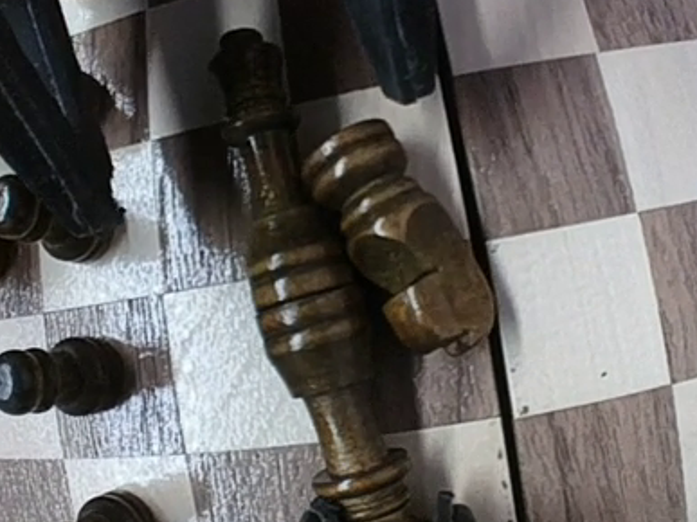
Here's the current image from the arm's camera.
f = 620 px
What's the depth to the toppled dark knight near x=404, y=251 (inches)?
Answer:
3.6 in.
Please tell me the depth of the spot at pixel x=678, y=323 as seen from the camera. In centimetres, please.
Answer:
9.6 cm.
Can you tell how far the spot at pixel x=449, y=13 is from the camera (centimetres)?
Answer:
10.9 cm.
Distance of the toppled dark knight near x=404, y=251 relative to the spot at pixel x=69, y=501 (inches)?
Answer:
3.5 in.
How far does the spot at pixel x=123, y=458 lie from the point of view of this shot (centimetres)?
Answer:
11.3 cm.
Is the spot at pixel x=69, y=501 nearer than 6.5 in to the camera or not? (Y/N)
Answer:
Y.
